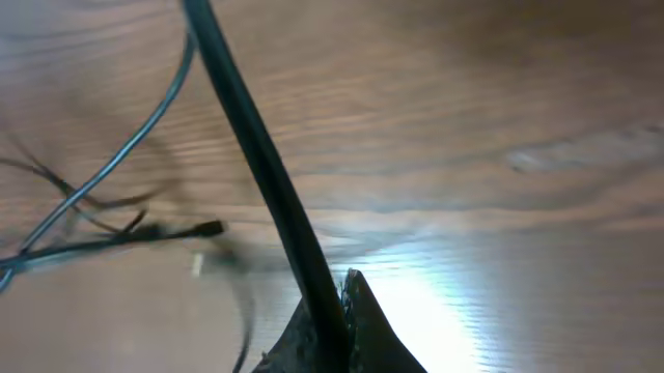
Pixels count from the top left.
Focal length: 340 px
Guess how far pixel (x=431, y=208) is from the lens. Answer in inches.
Around 8.6 inches.
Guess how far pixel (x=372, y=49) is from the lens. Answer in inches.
Around 8.6 inches.
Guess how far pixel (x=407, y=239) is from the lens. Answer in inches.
Around 8.9 inches.
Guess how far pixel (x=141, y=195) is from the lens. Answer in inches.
Around 11.9 inches.
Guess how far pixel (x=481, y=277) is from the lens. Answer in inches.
Around 8.4 inches.
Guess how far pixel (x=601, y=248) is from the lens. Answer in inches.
Around 7.4 inches.
